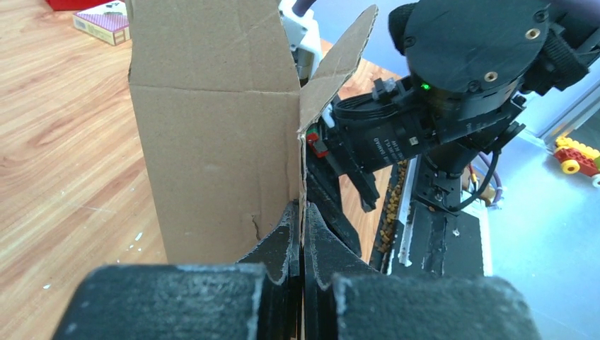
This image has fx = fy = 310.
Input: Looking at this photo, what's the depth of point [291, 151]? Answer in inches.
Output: 5.8 in
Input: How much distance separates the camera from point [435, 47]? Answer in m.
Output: 0.136 m
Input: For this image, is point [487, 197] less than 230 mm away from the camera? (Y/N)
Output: N
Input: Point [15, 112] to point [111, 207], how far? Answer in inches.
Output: 6.3 in
